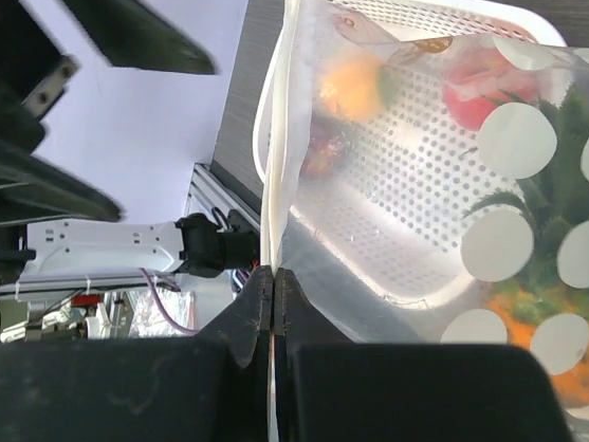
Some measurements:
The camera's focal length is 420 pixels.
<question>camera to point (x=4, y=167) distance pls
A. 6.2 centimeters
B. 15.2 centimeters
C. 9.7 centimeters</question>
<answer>B.</answer>
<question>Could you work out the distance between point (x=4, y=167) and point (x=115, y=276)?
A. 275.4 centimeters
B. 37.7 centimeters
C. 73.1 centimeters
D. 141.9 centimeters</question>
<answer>C.</answer>
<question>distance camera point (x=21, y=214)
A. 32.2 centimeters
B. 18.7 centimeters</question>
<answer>B.</answer>
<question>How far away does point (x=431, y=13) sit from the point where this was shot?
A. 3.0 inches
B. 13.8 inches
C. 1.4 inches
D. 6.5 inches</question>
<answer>B.</answer>
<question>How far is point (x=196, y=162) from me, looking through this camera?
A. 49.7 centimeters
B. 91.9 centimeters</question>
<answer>B.</answer>
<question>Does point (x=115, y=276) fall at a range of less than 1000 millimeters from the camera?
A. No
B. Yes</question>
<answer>B.</answer>
